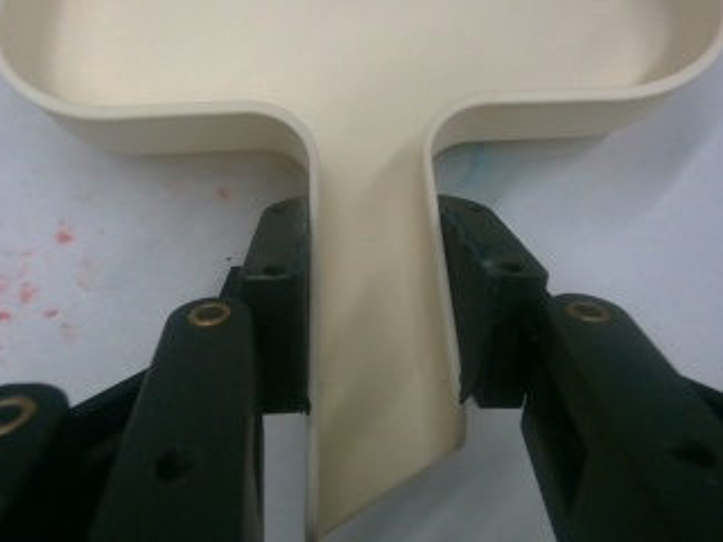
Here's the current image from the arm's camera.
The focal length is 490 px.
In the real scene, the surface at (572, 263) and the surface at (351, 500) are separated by eighty-two millimetres, point to point.
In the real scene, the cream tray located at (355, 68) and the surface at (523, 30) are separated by forty-eight millimetres, point to point.
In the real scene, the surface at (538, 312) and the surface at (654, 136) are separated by ninety-six millimetres, point to point.
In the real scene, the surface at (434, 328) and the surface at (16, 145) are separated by one hundred thirty-two millimetres, point to point.
